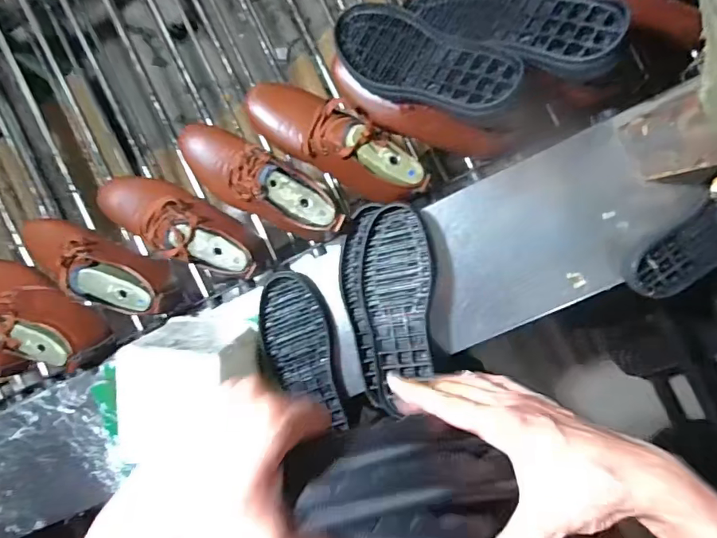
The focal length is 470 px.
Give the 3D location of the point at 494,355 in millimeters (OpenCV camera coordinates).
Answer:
(413, 264, 1468)

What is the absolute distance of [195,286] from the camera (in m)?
0.762

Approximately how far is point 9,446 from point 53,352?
282mm

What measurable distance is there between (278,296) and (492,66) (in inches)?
16.01

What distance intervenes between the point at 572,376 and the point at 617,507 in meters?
1.192

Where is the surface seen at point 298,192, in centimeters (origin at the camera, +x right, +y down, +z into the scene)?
(-8.2, -10.3, 62.7)

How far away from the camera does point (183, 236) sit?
2.072 feet

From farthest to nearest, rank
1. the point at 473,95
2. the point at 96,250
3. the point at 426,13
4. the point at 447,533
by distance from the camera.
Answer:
1. the point at 96,250
2. the point at 426,13
3. the point at 473,95
4. the point at 447,533

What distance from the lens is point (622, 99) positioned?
0.645m

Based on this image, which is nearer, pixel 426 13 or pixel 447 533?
pixel 447 533

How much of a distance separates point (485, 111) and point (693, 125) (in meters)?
0.207

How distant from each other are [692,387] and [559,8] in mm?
1045

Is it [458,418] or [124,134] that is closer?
[458,418]

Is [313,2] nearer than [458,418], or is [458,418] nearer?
[458,418]

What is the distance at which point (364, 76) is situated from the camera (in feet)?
2.089

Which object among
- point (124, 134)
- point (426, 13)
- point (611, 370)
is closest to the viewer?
point (426, 13)

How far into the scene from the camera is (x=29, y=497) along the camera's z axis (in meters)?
0.804

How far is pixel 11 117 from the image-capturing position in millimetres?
996

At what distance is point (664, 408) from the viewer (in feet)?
4.103

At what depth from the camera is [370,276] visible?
66.1 centimetres

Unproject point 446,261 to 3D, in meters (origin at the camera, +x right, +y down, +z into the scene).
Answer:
(0.124, -0.011, 0.683)

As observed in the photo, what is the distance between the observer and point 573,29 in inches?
21.18

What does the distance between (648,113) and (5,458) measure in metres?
1.129
